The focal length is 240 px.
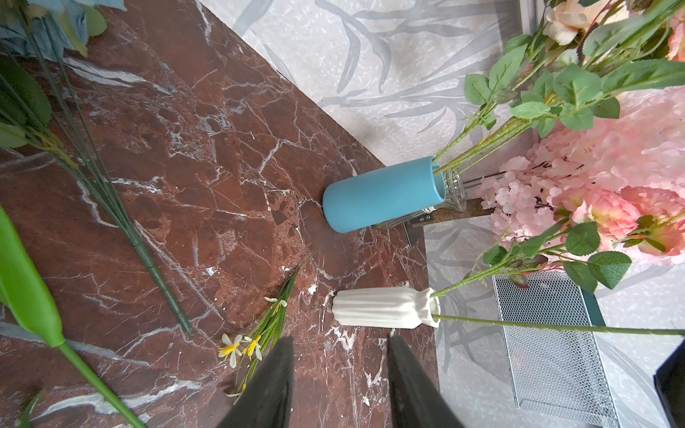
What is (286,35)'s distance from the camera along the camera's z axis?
16.85 inches

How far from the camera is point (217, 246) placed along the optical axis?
307 millimetres

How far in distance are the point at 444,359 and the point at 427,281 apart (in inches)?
9.79

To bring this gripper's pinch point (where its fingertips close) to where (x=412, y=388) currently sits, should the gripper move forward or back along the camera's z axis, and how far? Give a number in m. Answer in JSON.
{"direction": "back", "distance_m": 0.029}

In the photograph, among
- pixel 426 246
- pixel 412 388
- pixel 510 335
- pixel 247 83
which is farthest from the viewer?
pixel 426 246

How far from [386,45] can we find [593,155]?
1.494ft

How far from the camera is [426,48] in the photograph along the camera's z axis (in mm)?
455

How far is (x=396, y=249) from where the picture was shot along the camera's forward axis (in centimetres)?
70.3

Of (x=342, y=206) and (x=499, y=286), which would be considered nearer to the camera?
(x=342, y=206)

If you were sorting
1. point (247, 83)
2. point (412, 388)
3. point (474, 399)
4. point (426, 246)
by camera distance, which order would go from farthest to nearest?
point (426, 246) → point (474, 399) → point (247, 83) → point (412, 388)

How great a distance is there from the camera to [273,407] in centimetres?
7.1

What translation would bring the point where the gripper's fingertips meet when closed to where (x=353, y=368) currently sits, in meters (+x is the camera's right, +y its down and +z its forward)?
(0.024, 0.228, 0.363)

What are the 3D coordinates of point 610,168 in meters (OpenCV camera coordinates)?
(0.506, -0.078, 0.449)

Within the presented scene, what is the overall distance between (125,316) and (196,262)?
76 millimetres

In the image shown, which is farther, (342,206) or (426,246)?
(426,246)

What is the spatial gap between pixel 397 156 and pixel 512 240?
0.386 metres

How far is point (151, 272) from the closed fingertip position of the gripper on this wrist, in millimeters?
236

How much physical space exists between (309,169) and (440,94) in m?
0.347

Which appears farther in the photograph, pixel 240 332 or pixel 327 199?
pixel 327 199

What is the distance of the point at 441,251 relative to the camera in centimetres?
92.3

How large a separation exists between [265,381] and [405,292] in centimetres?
33.5

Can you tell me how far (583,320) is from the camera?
0.568 metres

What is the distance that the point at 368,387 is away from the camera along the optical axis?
47.9 centimetres

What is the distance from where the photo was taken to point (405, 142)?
2.296 ft

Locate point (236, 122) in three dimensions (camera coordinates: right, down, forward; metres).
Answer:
(-0.159, -0.129, 0.367)

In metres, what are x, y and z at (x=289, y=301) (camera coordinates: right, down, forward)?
(-0.080, 0.131, 0.376)

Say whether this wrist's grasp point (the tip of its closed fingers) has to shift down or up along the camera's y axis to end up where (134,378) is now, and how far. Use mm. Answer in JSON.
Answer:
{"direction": "down", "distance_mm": 94}
